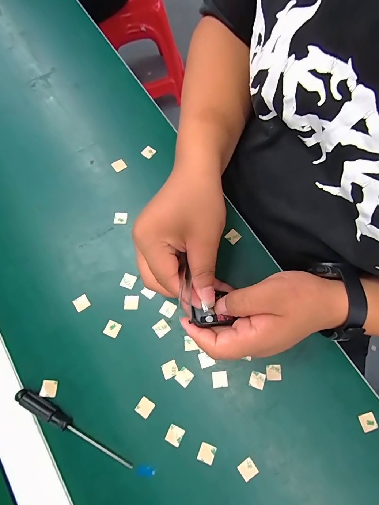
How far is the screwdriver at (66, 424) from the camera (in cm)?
26.0
